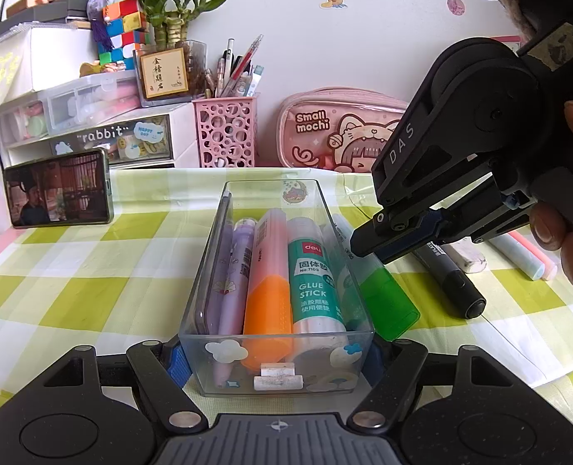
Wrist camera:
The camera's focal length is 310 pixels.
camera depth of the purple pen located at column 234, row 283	0.155 m
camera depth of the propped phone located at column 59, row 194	0.259 m
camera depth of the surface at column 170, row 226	0.265 m
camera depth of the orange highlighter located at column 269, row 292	0.142 m
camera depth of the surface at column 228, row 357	0.103 m
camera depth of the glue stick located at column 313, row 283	0.148 m
